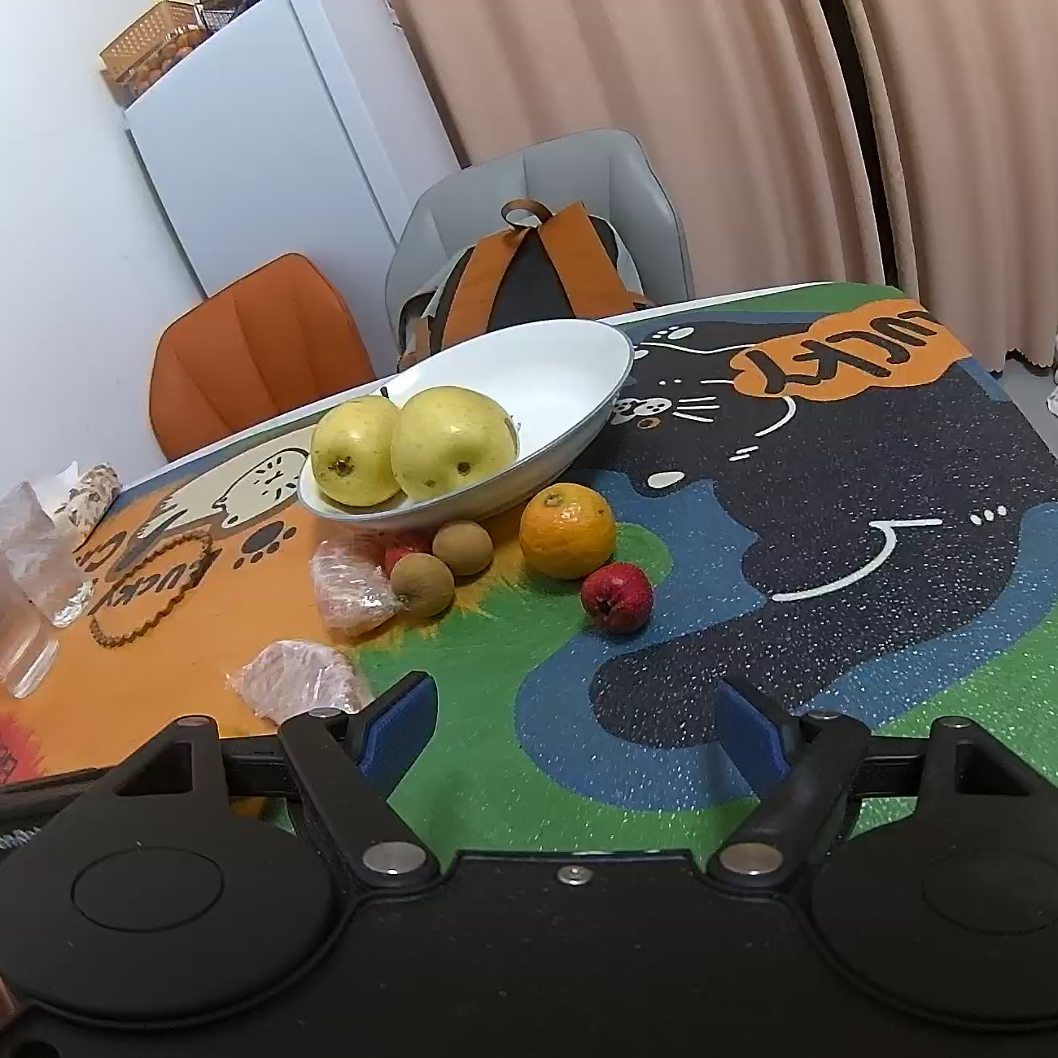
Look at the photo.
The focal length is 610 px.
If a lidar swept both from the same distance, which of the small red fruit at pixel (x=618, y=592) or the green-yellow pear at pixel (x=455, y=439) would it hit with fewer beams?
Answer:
the small red fruit
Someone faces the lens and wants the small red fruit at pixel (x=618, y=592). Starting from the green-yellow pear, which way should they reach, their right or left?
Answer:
left
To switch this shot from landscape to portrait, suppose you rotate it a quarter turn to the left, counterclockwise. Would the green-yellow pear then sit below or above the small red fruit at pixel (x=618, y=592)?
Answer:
below
